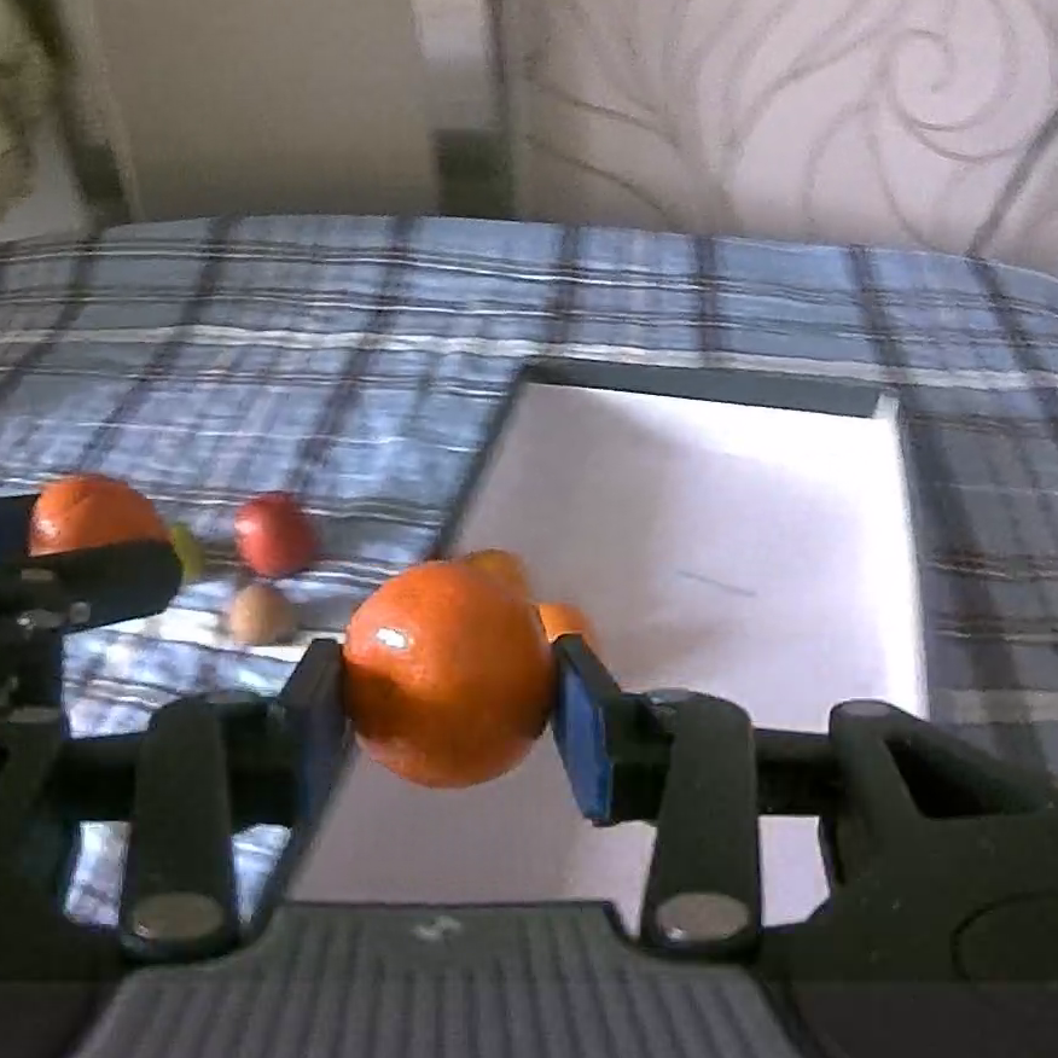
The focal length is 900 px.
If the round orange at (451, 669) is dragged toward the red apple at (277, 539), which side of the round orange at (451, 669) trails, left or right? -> Right.
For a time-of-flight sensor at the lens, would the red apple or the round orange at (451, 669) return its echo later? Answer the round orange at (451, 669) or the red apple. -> The red apple.
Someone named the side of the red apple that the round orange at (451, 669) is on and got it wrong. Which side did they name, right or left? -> Left.
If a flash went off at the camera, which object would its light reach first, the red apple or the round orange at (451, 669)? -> The round orange.
